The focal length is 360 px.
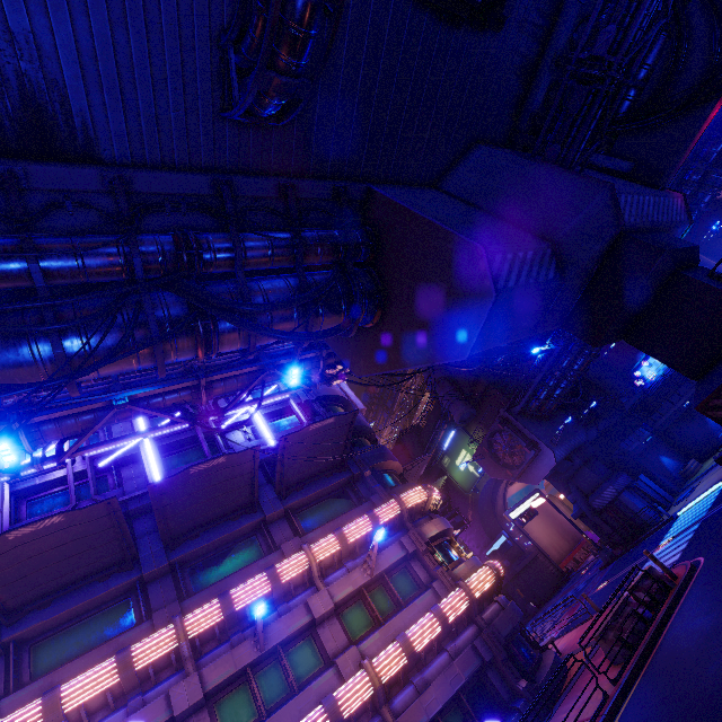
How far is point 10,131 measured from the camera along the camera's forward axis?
5.97 metres

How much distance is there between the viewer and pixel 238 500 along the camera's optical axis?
16.3m

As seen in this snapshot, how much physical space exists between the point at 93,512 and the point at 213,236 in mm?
10342

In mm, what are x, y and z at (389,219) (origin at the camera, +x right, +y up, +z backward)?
(764, 3759, -9586)

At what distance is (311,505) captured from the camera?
18375 millimetres

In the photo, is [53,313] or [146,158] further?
[146,158]

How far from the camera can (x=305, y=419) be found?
2136cm

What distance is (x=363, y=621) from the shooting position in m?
15.0

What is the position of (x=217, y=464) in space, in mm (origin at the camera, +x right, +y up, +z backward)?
(-5556, -3987, -13945)

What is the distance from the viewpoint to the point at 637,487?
2909 centimetres

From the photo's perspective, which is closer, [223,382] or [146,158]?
[146,158]

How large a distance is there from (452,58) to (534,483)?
106 feet

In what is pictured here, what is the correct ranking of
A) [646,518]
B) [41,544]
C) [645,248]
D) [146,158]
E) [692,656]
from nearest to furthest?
[146,158], [645,248], [692,656], [41,544], [646,518]

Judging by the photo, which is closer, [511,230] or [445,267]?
[445,267]

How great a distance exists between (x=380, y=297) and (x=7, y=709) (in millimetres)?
16499

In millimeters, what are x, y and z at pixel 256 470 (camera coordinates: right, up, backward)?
(-4580, -4827, -15844)

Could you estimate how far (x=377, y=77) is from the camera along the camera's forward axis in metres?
8.75

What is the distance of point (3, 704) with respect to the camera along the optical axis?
10.8 m

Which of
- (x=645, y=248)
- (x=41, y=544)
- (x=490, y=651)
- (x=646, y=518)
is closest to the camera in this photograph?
(x=645, y=248)

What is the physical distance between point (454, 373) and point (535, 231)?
35393 mm

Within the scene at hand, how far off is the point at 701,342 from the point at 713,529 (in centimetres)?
1372

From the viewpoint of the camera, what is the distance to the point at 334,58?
7.99 m

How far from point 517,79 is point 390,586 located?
19.4m
